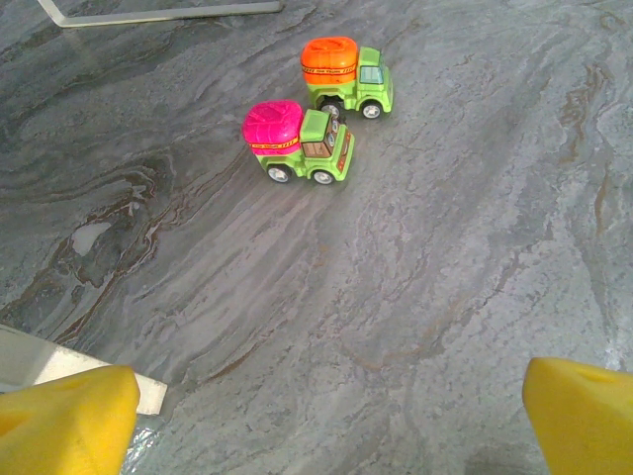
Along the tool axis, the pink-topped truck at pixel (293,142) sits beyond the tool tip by 11.5 cm.
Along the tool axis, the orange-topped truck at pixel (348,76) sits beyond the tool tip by 15.0 cm.
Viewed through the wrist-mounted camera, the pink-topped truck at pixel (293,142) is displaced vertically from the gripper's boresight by 3.3 cm up.
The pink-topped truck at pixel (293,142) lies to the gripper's left.
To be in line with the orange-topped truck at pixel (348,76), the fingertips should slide 1.1 cm right.
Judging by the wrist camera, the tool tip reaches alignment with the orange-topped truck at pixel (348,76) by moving up.
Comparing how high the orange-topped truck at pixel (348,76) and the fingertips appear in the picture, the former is higher.
